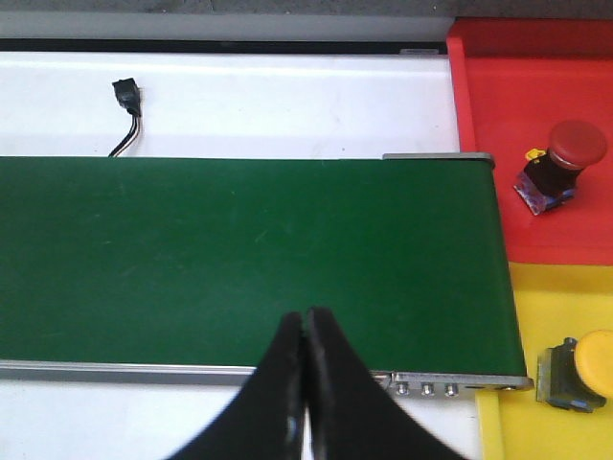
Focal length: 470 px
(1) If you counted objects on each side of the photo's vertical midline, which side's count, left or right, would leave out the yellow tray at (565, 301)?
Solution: Left.
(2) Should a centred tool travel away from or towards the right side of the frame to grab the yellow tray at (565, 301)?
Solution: Towards.
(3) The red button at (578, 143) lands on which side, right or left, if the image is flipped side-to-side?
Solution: Left.
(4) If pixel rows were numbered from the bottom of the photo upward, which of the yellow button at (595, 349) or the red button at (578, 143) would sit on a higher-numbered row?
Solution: The red button.
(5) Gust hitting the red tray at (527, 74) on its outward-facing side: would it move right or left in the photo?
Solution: Left.
